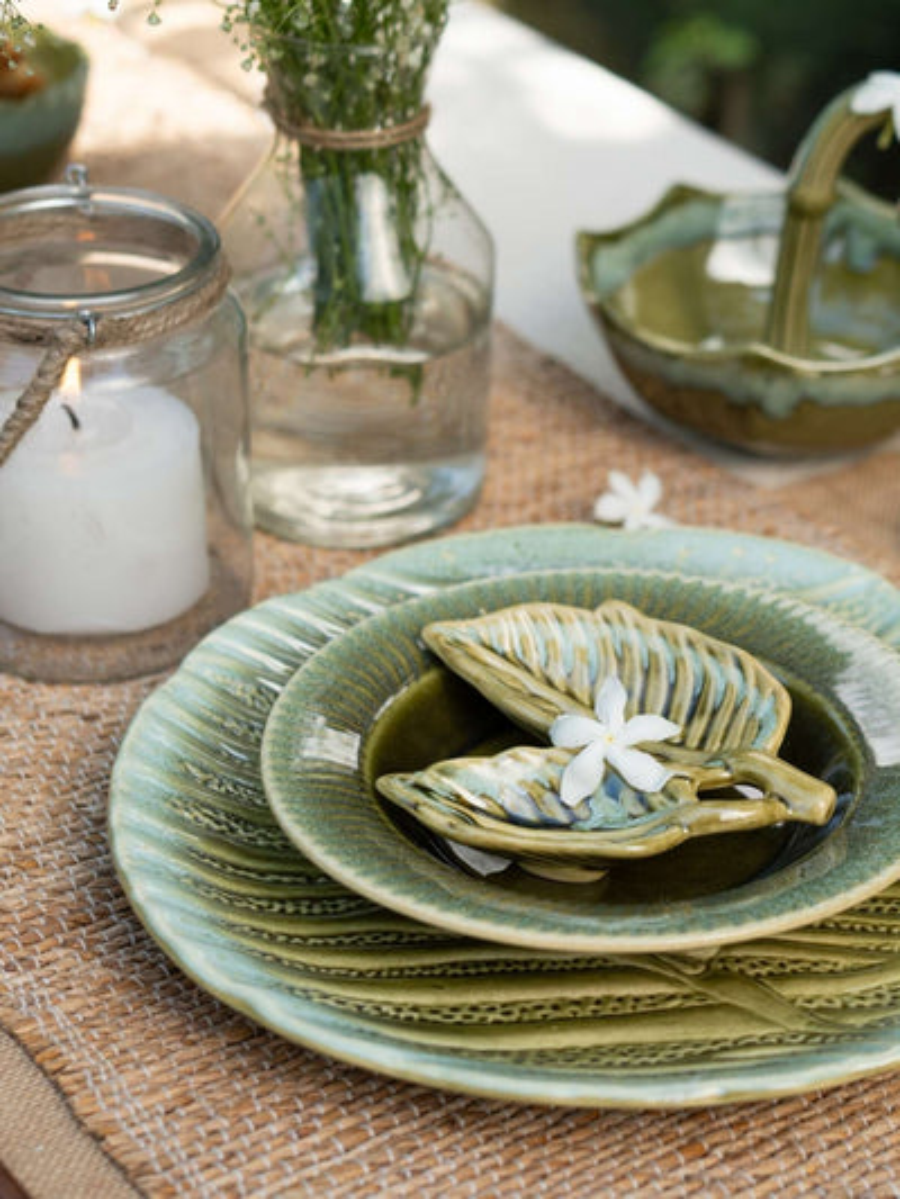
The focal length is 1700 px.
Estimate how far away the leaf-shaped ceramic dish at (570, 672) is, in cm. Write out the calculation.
Edges: (427, 646), (787, 690)
Physical span ≈ 13.4 cm
Apparent span = √((787 - 427)² + (690 - 646)²) = 363 px
Distance from the camera = focal length · physical span / apparent span = 1700 · 13.4 / 363 = 62.8 cm
